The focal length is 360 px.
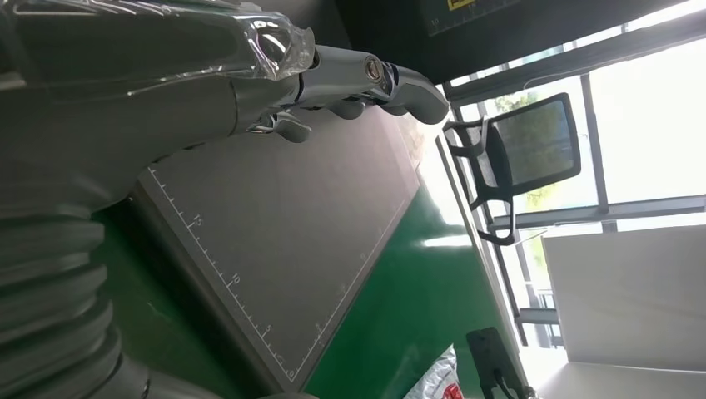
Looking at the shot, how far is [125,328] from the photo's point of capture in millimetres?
170
